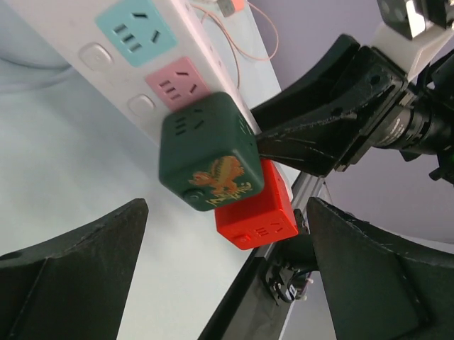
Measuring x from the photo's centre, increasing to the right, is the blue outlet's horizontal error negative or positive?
negative
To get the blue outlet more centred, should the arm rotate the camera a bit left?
yes
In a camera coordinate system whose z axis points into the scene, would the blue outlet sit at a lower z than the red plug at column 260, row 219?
yes
